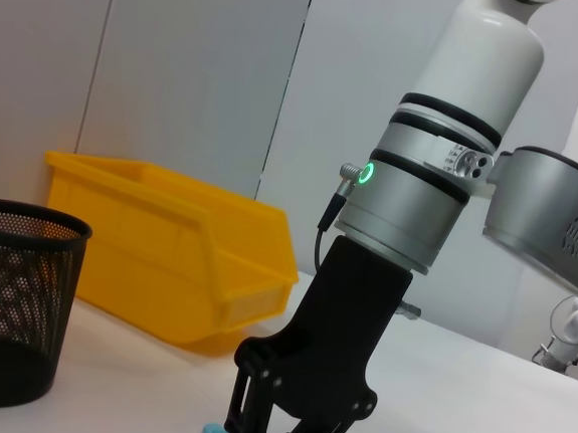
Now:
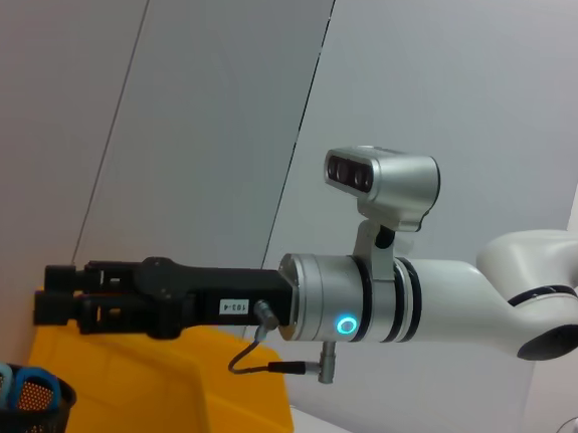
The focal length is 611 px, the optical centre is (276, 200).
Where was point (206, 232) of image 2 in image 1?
[216, 98]
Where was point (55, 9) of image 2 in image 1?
out of view
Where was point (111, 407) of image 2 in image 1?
[126, 252]
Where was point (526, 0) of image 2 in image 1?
out of view
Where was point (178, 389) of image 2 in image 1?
[189, 236]
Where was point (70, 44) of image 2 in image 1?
out of view
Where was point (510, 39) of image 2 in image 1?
out of view
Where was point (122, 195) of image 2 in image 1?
[130, 53]
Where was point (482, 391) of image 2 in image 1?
[482, 257]
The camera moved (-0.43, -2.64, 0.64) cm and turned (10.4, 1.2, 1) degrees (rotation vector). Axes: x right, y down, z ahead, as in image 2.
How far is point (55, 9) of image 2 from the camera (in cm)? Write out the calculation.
Same point in image 1: out of view, so can't triangulate
Depth by eye ≈ 51.1 cm
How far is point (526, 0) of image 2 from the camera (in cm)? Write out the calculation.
Same point in image 1: out of view, so can't triangulate
Depth by eye ≈ 88.0 cm
